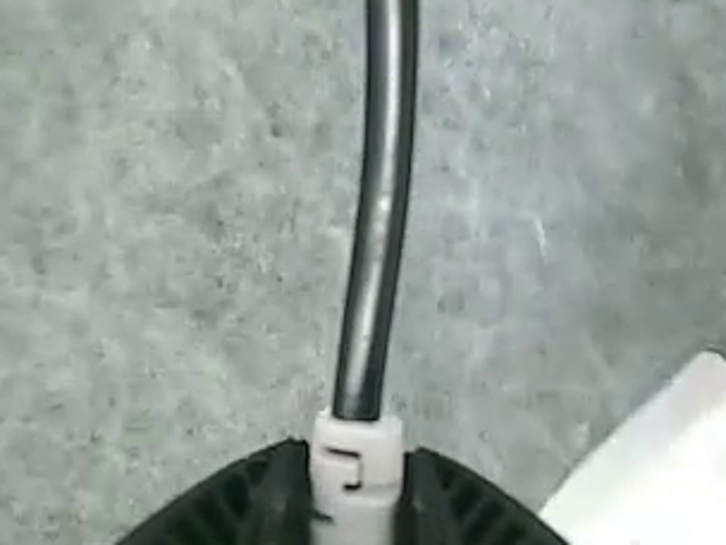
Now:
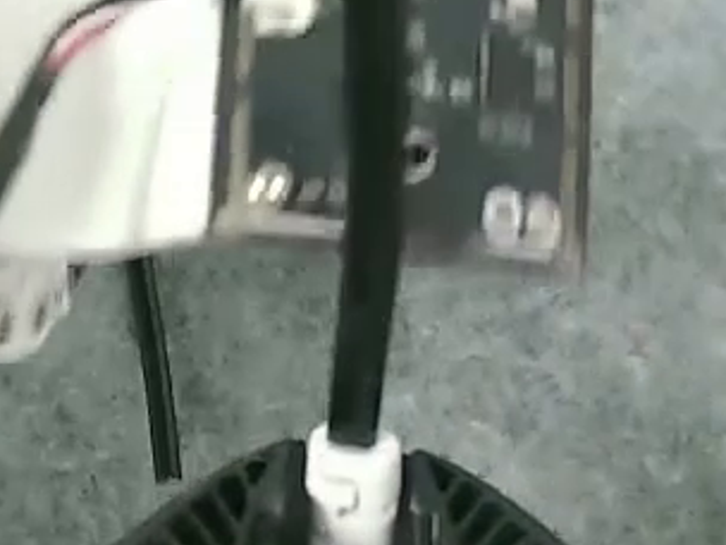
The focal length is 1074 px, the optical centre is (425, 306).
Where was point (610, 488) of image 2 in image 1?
[321, 361]
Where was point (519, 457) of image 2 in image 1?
[217, 335]
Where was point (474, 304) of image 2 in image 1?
[144, 167]
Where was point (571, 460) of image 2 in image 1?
[276, 334]
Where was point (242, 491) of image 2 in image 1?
on the gripper
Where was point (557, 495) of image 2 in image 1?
[264, 372]
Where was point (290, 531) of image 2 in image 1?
on the gripper
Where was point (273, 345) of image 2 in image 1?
out of view
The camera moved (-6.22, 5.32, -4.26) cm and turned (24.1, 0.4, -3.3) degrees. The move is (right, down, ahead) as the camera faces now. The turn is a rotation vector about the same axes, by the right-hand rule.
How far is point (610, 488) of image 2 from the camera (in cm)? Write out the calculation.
Same point in image 1: (321, 361)
Lens distortion: small
With the camera's turn undone = (321, 361) rotated by (-24.1, -0.4, 3.3) degrees = (283, 846)
Disparity in y = 846 − 488 = 358 px
Pixels from centre = 846 − 306 = 540 px
Depth = (focal length × move down − pixels from centre × move ahead) / disparity = (1074 × 5.32 − 540 × (-4.26)) / 358 = (5713.68 − (-2300.4)) / 358 = 8014.08 / 358 = 22.4 cm
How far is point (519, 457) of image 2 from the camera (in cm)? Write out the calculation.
Same point in image 1: (217, 335)
Lens distortion: small
With the camera's turn undone = (217, 335) rotated by (-24.1, -0.4, 3.3) degrees = (171, 807)
Disparity in y = 807 − 457 = 350 px
Pixels from centre = 807 − 306 = 501 px
Depth = (focal length × move down − pixels from centre × move ahead) / disparity = (1074 × 5.32 − 501 × (-4.26)) / 350 = (5713.68 − (-2134.26)) / 350 = 7847.94 / 350 = 22.4 cm
